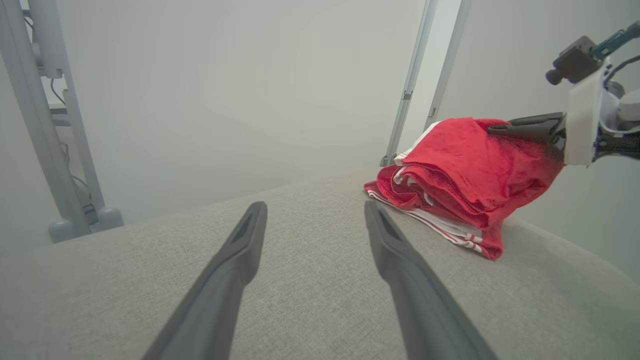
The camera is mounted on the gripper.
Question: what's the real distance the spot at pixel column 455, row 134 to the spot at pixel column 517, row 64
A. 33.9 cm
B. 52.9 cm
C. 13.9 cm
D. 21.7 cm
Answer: B. 52.9 cm

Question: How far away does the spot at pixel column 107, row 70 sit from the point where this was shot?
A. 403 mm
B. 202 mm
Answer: A. 403 mm

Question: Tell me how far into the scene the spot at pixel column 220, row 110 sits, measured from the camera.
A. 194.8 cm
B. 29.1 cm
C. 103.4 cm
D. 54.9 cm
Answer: D. 54.9 cm

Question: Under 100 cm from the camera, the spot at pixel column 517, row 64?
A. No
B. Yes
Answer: B. Yes

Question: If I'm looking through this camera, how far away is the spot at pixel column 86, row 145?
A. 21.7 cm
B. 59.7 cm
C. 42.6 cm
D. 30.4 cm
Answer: C. 42.6 cm

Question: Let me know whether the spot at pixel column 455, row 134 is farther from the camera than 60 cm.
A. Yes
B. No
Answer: B. No

